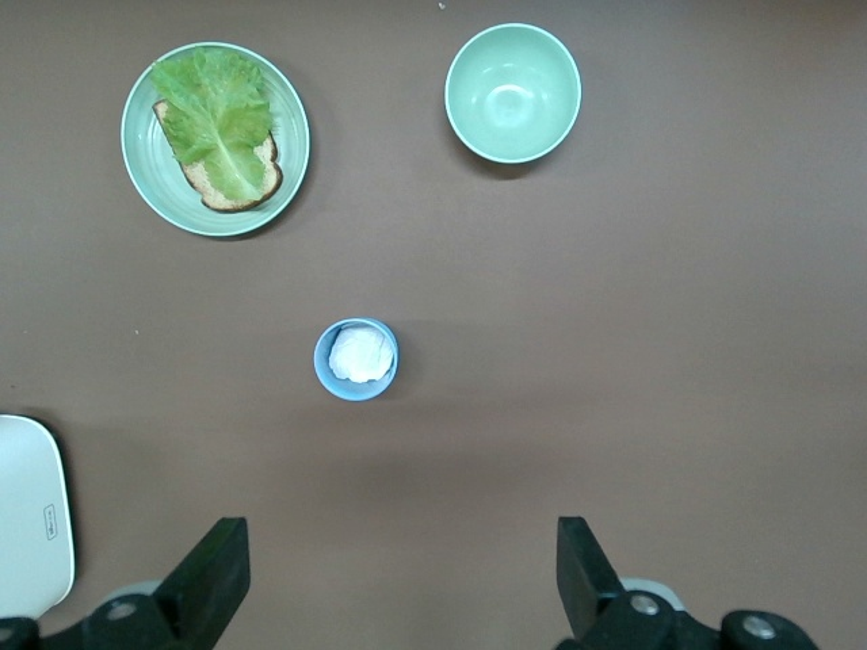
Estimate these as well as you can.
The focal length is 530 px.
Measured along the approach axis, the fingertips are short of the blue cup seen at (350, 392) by 384 mm.
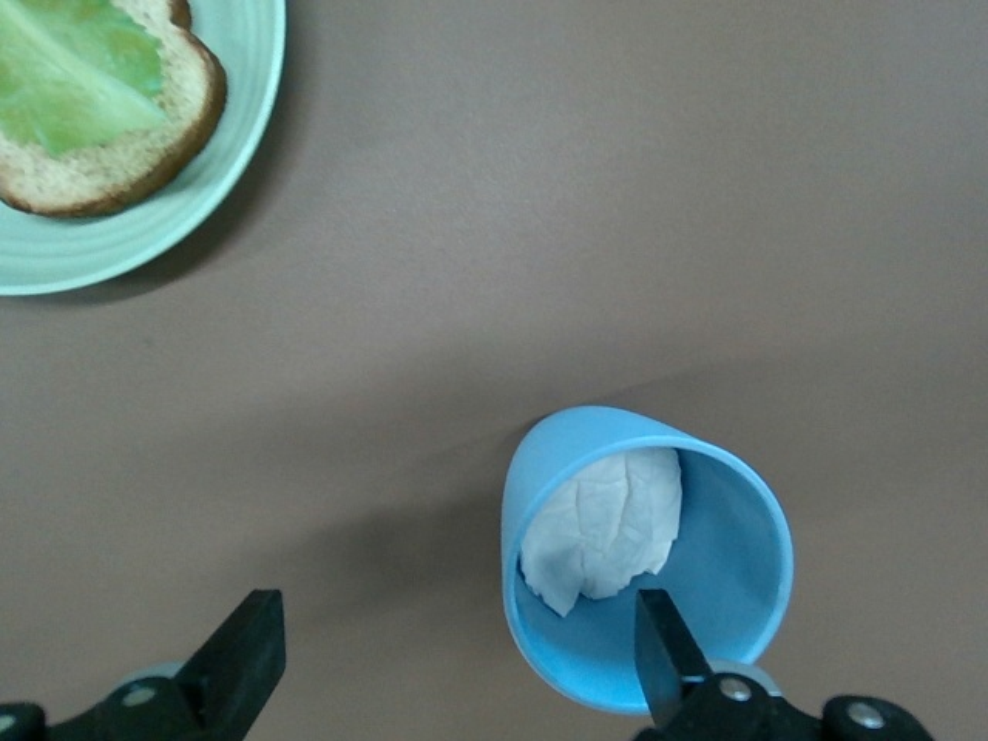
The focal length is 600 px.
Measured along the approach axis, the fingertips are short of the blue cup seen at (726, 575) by 25 mm.
